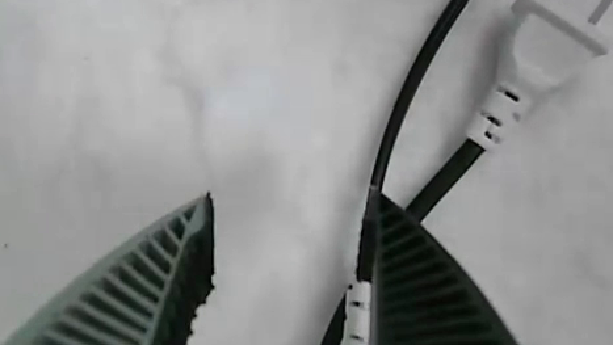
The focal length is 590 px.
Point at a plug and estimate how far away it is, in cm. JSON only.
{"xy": [550, 42], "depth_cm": 15.0}
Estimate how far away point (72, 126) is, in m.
0.171
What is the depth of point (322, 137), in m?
0.160
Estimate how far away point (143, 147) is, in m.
0.167
